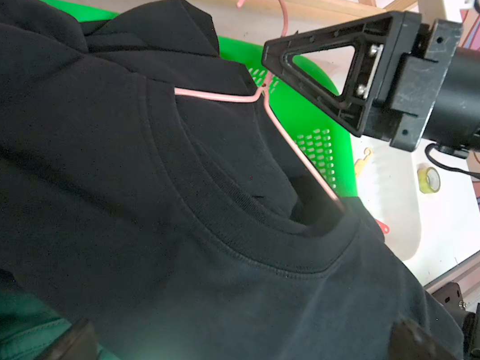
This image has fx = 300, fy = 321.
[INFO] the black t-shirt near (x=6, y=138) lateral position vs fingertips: left: 0.116 m
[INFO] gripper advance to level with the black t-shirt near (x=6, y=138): 0.077 m
